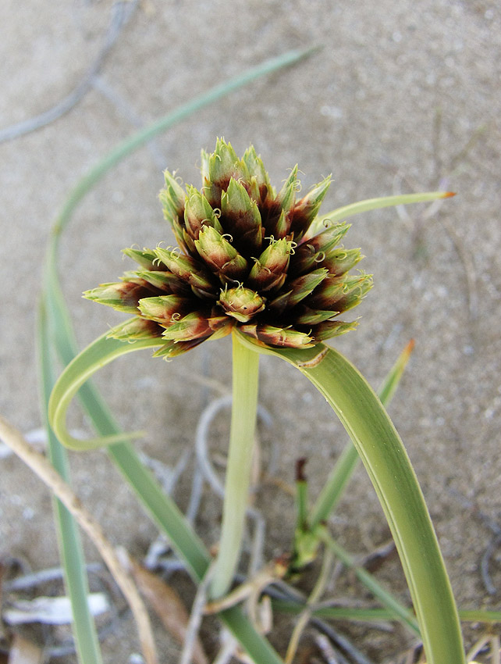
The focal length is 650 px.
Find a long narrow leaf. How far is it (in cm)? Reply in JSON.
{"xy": [147, 482], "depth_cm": 10.0}
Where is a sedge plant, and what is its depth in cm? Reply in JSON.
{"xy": [275, 315], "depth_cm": 6.9}
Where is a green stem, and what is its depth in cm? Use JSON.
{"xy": [237, 463], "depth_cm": 8.3}
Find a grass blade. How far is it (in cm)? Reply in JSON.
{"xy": [350, 450], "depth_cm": 10.1}
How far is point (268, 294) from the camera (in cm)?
6.9
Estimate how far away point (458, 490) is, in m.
0.12
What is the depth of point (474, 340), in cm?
13.0
